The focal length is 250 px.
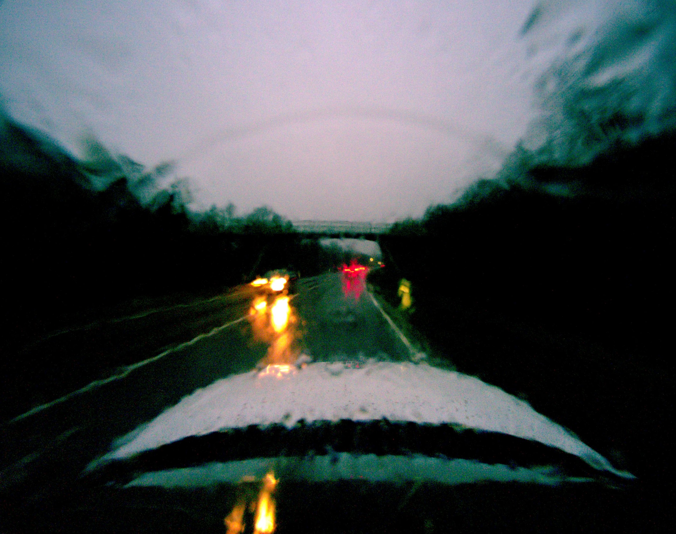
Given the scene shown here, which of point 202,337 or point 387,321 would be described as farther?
point 387,321

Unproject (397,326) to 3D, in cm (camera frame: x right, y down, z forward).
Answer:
(136, 151, 633)

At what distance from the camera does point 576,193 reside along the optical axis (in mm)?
6876

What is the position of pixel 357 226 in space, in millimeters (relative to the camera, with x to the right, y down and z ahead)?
(1818, -4658, 30700)

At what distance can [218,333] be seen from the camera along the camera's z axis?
6.11m

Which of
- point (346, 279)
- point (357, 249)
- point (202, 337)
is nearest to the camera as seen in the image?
point (202, 337)

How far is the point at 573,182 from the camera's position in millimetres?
7580

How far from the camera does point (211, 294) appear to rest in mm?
15094

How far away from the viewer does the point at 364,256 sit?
47.6 meters

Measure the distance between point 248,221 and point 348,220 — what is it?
11172 mm

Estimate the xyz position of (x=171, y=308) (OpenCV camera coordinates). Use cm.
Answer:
(-667, 167, 989)

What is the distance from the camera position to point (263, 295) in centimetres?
1585

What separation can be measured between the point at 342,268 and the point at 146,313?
26.2 meters

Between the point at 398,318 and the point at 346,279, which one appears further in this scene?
the point at 346,279

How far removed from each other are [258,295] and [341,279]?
18892 millimetres

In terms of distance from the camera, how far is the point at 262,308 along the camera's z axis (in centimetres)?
932

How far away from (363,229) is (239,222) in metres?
14.2

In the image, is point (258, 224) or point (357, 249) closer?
point (258, 224)

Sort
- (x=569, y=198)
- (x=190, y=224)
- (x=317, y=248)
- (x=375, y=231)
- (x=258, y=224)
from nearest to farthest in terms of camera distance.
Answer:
(x=569, y=198) → (x=190, y=224) → (x=258, y=224) → (x=375, y=231) → (x=317, y=248)

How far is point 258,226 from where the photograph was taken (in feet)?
96.7

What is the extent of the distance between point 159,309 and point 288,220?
18941 mm

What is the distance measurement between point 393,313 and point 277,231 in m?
21.3

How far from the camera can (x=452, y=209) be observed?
16.1m
